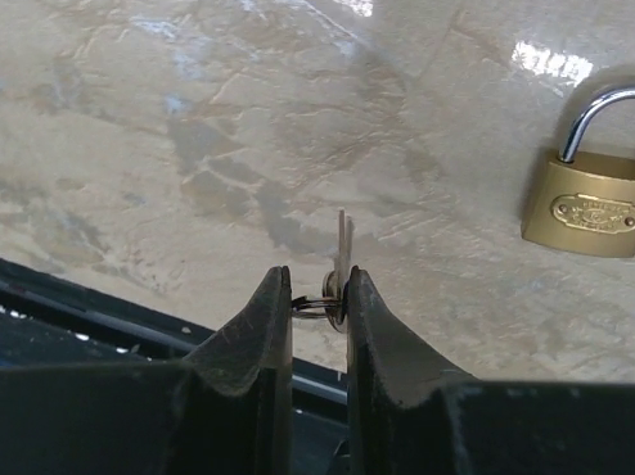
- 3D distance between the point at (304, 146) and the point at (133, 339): 17 cm
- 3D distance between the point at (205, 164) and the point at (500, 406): 18 cm
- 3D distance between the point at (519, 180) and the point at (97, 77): 15 cm
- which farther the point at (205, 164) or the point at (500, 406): the point at (205, 164)
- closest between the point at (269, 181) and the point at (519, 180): the point at (519, 180)
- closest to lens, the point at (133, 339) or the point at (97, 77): the point at (97, 77)
